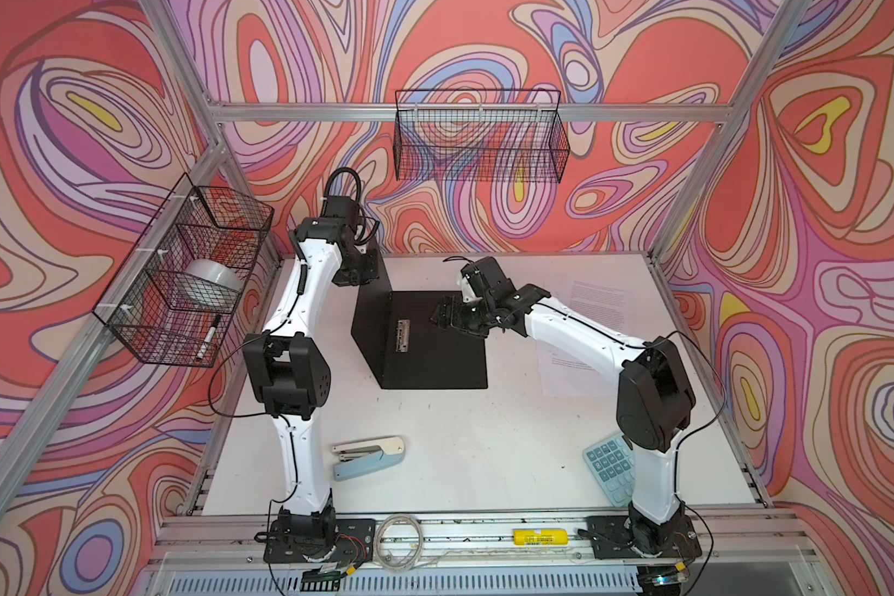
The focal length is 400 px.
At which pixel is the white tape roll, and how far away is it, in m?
(217, 284), 0.713 m
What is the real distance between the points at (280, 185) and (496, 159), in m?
0.58
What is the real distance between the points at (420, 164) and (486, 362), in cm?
54.7
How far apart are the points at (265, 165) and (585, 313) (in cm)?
94.1
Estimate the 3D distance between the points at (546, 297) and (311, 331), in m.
0.37
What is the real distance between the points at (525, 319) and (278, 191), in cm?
81.2
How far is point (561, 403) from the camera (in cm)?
92.5
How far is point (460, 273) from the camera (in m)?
0.77
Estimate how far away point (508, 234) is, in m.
1.24
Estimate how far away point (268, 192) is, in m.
1.09
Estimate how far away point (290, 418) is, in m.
0.58
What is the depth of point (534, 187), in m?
1.11
